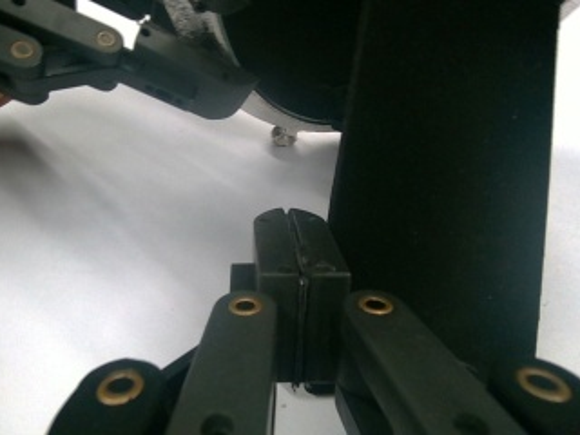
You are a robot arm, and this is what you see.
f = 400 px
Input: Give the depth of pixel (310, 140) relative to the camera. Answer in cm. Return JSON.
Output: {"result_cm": 19.5}
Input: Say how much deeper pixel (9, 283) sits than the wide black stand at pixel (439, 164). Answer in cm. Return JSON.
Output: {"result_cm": 5.1}
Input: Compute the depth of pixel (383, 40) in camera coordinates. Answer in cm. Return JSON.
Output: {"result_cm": 9.1}
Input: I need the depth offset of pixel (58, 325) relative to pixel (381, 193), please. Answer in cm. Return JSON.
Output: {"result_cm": 4.2}
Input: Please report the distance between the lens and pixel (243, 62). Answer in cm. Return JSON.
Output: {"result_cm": 14.0}
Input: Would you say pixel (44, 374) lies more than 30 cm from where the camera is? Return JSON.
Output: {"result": false}
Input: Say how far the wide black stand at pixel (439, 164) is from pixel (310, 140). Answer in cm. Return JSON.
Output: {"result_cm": 10.9}
